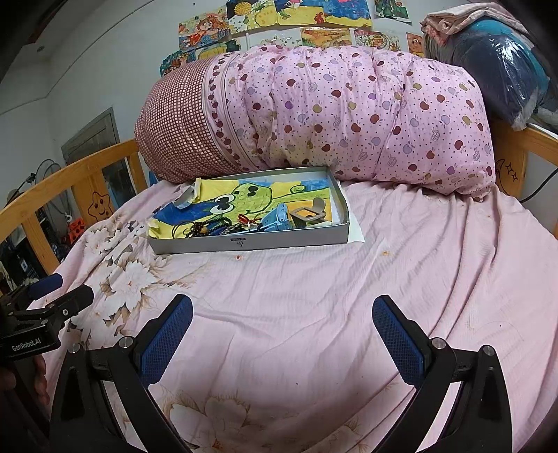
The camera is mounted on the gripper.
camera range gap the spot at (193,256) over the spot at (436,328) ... 17.5 centimeters
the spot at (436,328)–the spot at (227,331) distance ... 21.3 centimeters
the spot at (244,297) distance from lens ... 24.4 centimeters
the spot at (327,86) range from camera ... 35.3 centimeters
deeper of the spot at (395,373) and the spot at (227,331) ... the spot at (227,331)
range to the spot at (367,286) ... 22.9 centimeters
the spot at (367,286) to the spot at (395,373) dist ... 11.1 centimeters
